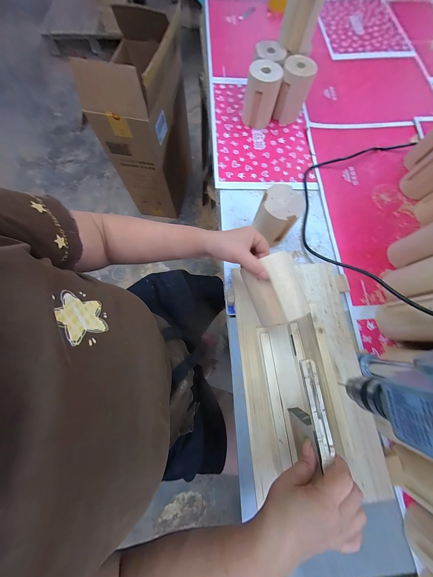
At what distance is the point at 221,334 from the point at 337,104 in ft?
3.32

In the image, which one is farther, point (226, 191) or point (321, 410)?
point (226, 191)

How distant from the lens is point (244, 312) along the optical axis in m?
0.35

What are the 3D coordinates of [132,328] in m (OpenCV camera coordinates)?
(-0.092, 0.044, 0.200)

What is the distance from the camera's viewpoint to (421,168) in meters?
0.44

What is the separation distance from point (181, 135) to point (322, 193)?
948 mm

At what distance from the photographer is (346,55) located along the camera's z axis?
65.1 centimetres

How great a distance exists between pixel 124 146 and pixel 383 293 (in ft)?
3.48

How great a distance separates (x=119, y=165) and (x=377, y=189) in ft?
3.38

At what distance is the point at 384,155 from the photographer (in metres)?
0.51

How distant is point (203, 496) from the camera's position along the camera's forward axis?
15.35 inches

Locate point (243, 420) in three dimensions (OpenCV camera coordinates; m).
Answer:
(0.047, 0.232, 0.321)

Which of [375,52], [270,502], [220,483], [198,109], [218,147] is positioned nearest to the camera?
[270,502]

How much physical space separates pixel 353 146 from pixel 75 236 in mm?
773

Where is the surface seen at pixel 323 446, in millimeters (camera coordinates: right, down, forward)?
(127, 188, 216)

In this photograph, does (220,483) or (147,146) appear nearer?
(220,483)

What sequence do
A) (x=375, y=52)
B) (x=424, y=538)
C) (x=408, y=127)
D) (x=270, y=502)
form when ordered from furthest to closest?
1. (x=375, y=52)
2. (x=408, y=127)
3. (x=424, y=538)
4. (x=270, y=502)

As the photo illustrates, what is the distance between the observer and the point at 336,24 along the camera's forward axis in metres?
0.71

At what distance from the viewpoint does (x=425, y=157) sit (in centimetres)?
43.4

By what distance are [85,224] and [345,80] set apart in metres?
0.90

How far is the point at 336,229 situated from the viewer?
17.77 inches

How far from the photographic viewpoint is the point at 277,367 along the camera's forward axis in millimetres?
316

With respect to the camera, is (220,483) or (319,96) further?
(319,96)
